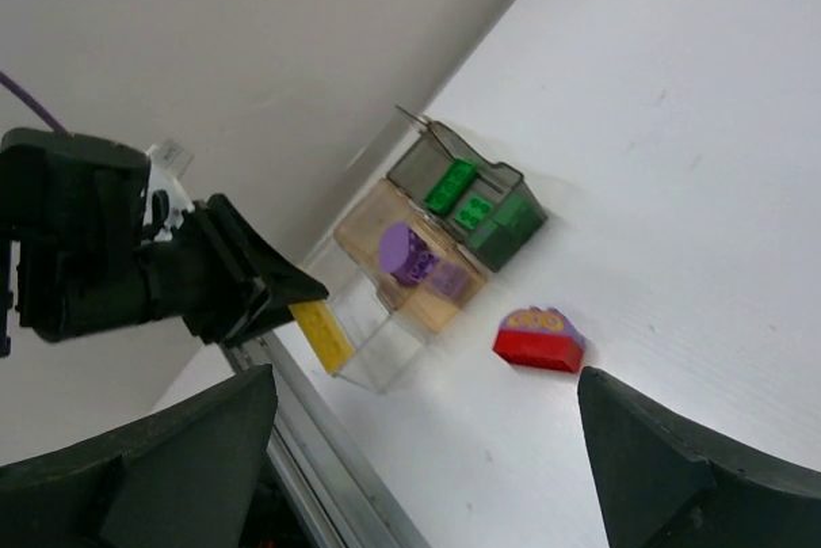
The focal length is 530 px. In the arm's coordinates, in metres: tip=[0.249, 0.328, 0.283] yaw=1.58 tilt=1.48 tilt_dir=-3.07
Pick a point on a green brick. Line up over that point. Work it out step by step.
Green brick: at (440, 200)
Where the gripper would land: (668, 538)
Error right in the image ~ -0.153 m
Error up in the image ~ 0.352 m
Image right, in the arm's axes = (cos(yaw), sin(yaw)) = (cos(1.58), sin(1.58)) = (-0.009, 1.000)
Image up, in the arm's axes = (-sin(yaw), cos(yaw)) = (-1.000, -0.009)
Move = error right * image right + error up * image up = -0.153 * (-0.009, 1.000) + 0.352 * (-1.000, -0.009) = (-0.351, -0.156) m
Target = tip + move = (0.249, 0.328) + (-0.351, -0.156) = (-0.102, 0.172) m
Length of the move = sqrt((-0.351)**2 + (-0.156)**2) = 0.384 m
Already lined up (within 0.02 m)? 0.384 >= 0.02, so no
